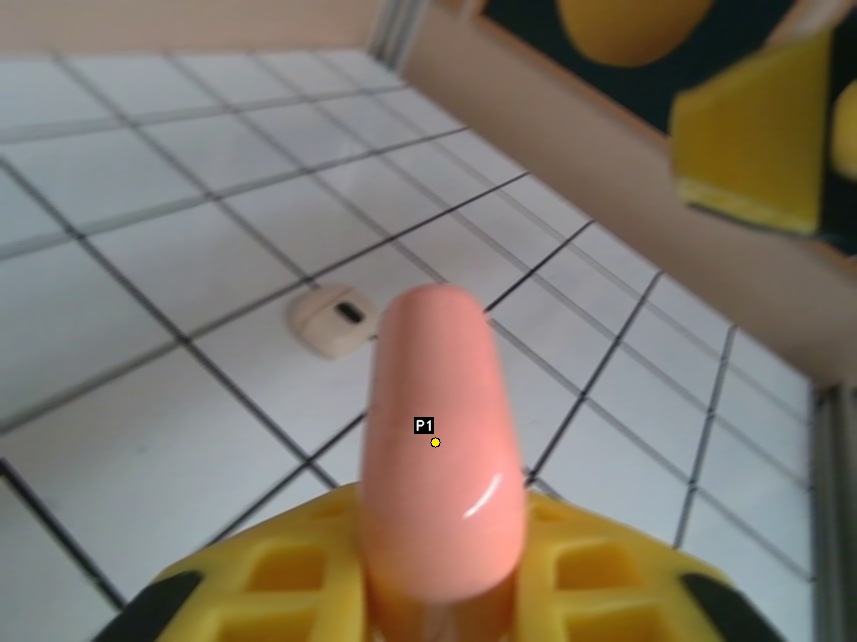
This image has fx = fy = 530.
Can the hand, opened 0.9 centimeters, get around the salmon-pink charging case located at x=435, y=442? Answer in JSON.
{"value": false}
